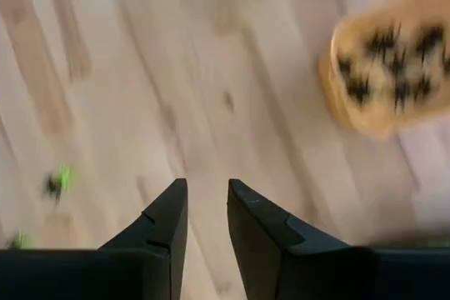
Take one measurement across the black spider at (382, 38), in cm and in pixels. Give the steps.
Actual size ≈ 2.4 cm
Endpoints: (374, 32), (394, 47)
Apparent size = sqrt((394 - 374)^2 + (47 - 32)^2) = 25 px
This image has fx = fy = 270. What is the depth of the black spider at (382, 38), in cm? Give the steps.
Depth = focal length * actual size / apparent size = 270 * 2.4 / 25 = 25.9 cm
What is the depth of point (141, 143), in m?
0.301
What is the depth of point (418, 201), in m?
0.270
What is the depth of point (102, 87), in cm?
30.4
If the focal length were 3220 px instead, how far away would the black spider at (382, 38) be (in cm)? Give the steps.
Depth = focal length * actual size / apparent size = 3220 * 2.4 / 25 = 309.1 cm
